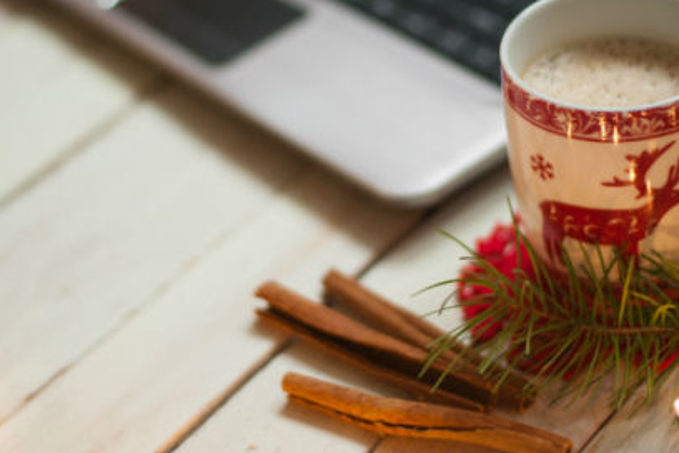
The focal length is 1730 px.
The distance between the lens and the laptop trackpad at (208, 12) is 69.7 cm.
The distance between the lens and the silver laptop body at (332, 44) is 67.3 cm.
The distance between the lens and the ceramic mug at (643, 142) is 52.5 cm.
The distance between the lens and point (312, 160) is 64.5 cm.
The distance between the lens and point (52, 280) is 62.2 cm.
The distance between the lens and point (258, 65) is 66.7 cm.
